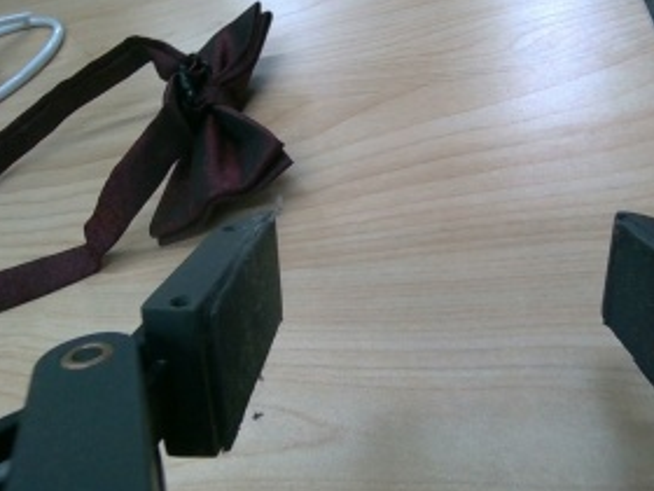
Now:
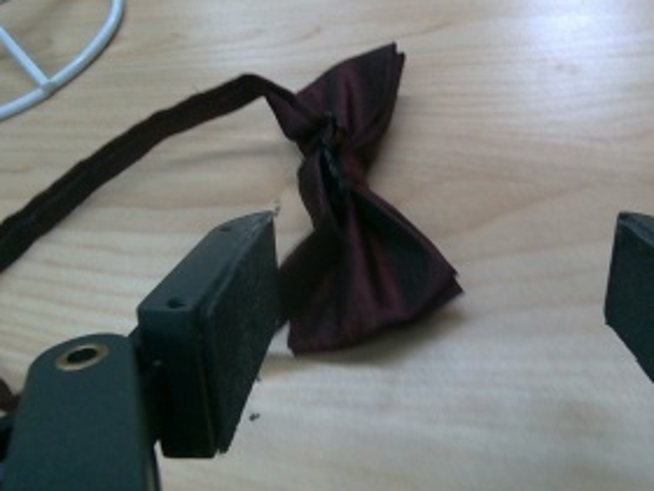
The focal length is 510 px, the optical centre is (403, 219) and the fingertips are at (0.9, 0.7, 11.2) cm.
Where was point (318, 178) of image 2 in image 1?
[172, 94]
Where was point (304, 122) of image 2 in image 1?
[174, 63]
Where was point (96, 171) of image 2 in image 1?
[14, 141]
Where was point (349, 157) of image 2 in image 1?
[212, 87]
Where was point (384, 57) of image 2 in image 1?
[250, 14]
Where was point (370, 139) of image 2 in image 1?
[235, 73]
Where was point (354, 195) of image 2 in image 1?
[211, 110]
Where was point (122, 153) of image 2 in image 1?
[37, 122]
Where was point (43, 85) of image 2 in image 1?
out of view
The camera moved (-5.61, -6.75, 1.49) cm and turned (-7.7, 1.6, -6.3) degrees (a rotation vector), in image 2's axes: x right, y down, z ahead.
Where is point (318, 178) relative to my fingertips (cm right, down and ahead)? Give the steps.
In image 1: (172, 94)
Lens distortion: small
Corrected for the turn = (172, 94) rotated by (7.7, -1.6, 6.3) degrees = (163, -11)
Shift in y = -11 - 178 = -189 px
Pixels from centre = -11 - 219 = -230 px
Depth = (focal length * move down - pixels from centre * move ahead) / shift = (510 * (-6.75) - (-230) * 1.49) / (-189) = (-3442.5 - (-342.7)) / (-189) = -3099.8 / (-189) = 16.4 cm
Right of the camera = (x - centre x) * depth / focal length = (318 - 403) * 16.4 / 510 = -2.7 cm
Down from the camera = (y - centre y) * depth / focal length = (178 - 219) * 16.4 / 510 = -1.3 cm
Offset = (right, down, depth) - fingertips = (-2.7, -1.3, 16.4) - (0.9, 0.7, 11.2) = (-3.6, -2.0, 5.2) cm
Is that point where the fingertips would close? no
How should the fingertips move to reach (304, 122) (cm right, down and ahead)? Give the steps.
In image 1: (174, 63)
Lens distortion: small
Corrected for the turn = (174, 63) rotated by (7.7, -1.6, 6.3) degrees = (167, -46)
Shift in y = -46 - 122 = -168 px
Pixels from centre = -46 - 219 = -265 px
Depth = (focal length * move down - pixels from centre * move ahead) / shift = (510 * (-6.75) - (-265) * 1.49) / (-168) = (-3442.5 - (-394.85)) / (-168) = -3047.65 / (-168) = 18.1 cm
Right of the camera = (x - centre x) * depth / focal length = (304 - 403) * 18.1 / 510 = -3.5 cm
Down from the camera = (y - centre y) * depth / focal length = (122 - 219) * 18.1 / 510 = -3.4 cm
Offset = (right, down, depth) - fingertips = (-3.5, -3.4, 18.1) - (0.9, 0.7, 11.2) = (-4.4, -4.1, 6.9) cm
Is that point where the fingertips would close? no
